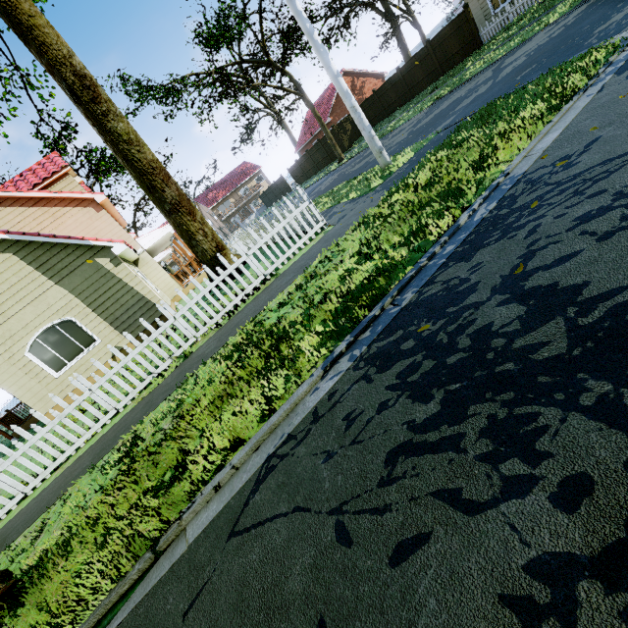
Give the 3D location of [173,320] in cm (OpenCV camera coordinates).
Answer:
(-288, 13, 642)

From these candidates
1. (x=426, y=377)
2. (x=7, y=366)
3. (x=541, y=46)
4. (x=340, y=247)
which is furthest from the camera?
(x=7, y=366)

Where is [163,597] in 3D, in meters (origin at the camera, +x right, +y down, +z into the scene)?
(-0.98, 1.84, 2.04)

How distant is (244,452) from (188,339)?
4.91 m

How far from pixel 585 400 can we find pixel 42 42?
42.2 ft

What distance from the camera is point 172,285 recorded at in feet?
58.0

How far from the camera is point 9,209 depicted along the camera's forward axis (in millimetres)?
14523

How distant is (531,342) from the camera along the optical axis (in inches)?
68.2

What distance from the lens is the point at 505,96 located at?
6.35 meters

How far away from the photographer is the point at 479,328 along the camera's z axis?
6.77ft

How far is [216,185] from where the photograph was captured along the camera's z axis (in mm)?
62594

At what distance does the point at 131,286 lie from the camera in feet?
41.1

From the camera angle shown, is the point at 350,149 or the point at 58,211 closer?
the point at 58,211

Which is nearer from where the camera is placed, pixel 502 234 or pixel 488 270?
pixel 488 270

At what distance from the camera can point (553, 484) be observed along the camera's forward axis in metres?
1.20

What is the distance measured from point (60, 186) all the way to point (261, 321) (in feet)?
55.8

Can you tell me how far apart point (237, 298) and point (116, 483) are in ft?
13.4

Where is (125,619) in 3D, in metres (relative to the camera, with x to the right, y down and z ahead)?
(-1.27, 2.06, 2.12)

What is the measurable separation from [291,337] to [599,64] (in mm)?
5821

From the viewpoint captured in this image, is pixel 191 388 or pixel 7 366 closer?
pixel 191 388

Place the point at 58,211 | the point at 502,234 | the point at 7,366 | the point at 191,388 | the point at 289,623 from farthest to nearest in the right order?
the point at 58,211 → the point at 7,366 → the point at 191,388 → the point at 502,234 → the point at 289,623

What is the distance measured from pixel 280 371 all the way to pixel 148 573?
179 centimetres

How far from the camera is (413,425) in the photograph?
181 cm
